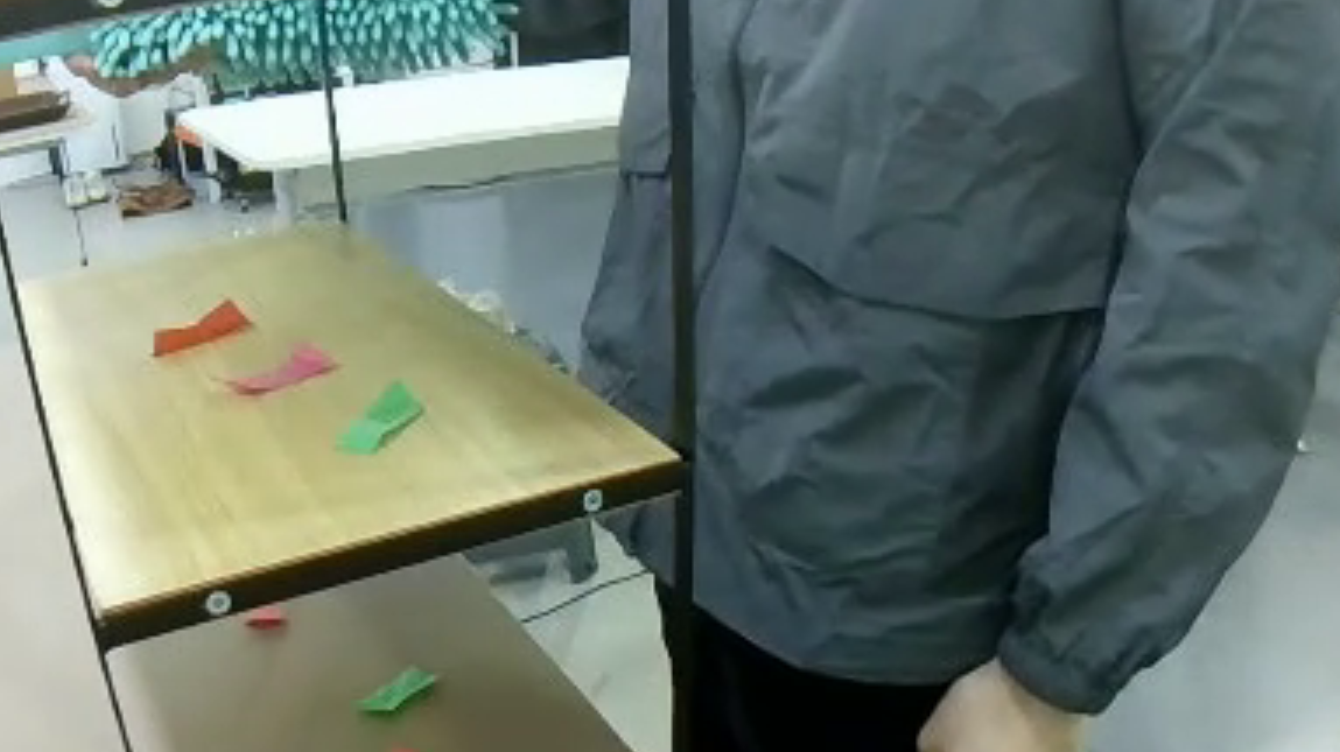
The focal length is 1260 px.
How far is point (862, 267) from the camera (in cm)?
52.3
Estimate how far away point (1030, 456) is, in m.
0.54
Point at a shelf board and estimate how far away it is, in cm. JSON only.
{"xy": [204, 491], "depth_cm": 43.5}
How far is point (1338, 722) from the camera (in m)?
1.71
